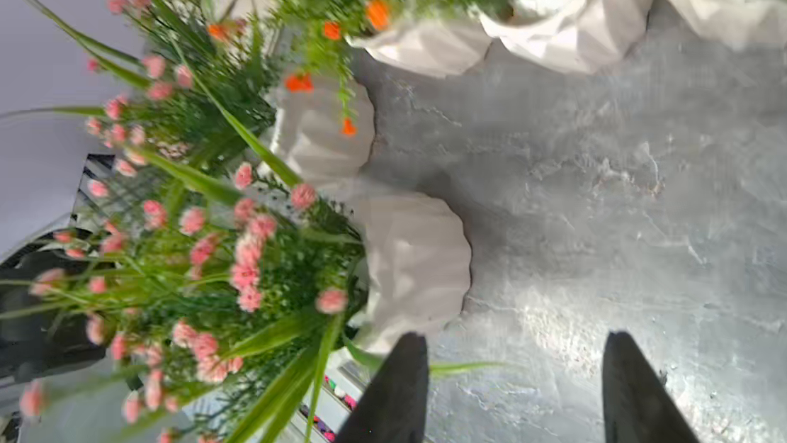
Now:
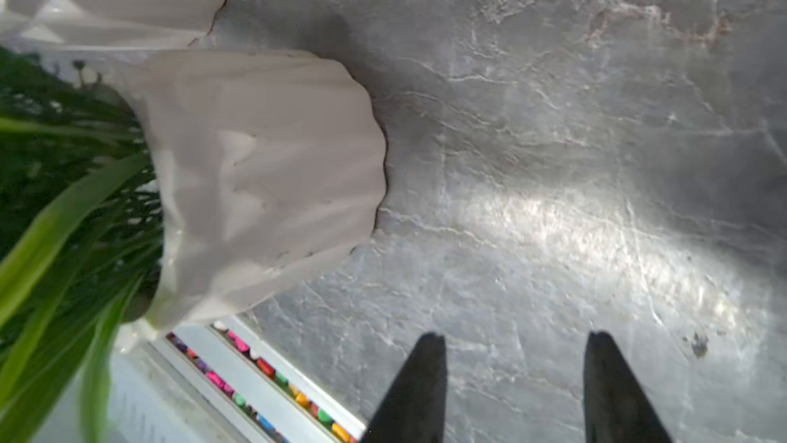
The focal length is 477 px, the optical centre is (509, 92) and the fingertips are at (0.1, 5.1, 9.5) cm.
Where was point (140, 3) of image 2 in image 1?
[328, 164]
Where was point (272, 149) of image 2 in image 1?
[417, 251]
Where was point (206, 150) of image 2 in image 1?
[388, 250]
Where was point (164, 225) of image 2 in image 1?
[370, 289]
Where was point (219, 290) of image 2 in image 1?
[386, 332]
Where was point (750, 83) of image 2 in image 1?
[678, 216]
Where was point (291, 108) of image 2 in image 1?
[424, 229]
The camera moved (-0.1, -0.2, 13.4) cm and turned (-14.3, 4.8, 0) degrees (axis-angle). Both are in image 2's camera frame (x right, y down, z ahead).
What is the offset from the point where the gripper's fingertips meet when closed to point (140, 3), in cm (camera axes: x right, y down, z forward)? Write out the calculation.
Match in image 1: (328, 164)
Lens distortion: small
Corrected for the turn = (328, 164) rotated by (14.3, -4.8, 0) degrees = (282, 45)
Parallax in x = 282 - 140 = 142 px
Pixels from centre = 282 - 509 = -227 px
Depth = (focal length × move right - pixels from centre × move ahead) / parallax = (477 × (-0.1) - (-227) × 13.4) / 142 = (-47.7 - (-3041.8)) / 142 = 2994.1 / 142 = 21.1 cm
Right of the camera ≈ -16.4 cm
Down from the camera ≈ -3.6 cm
Offset = (right, down, depth) - fingertips = (-16.4, -3.6, 21.1) - (0.1, 5.1, 9.5) = (-16.5, -8.7, 11.6) cm
Would the fingertips close on that exact spot? no
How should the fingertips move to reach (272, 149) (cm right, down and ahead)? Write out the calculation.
Match in image 1: (417, 251)
Lens distortion: small
Corrected for the turn = (417, 251) rotated by (14.3, -4.8, 0) degrees = (380, 128)
Parallax in x = 380 - 272 = 108 px
Pixels from centre = 380 - 509 = -129 px
Depth = (focal length × move right - pixels from centre × move ahead) / parallax = (477 × (-0.1) - (-129) × 13.4) / 108 = (-47.7 - (-1728.6)) / 108 = 1680.9 / 108 = 15.6 cm
Right of the camera ≈ -7.8 cm
Down from the camera ≈ 1.7 cm
Offset = (right, down, depth) - fingertips = (-7.8, 1.7, 15.6) - (0.1, 5.1, 9.5) = (-7.9, -3.4, 6.1) cm
Would the fingertips close on that exact spot? no
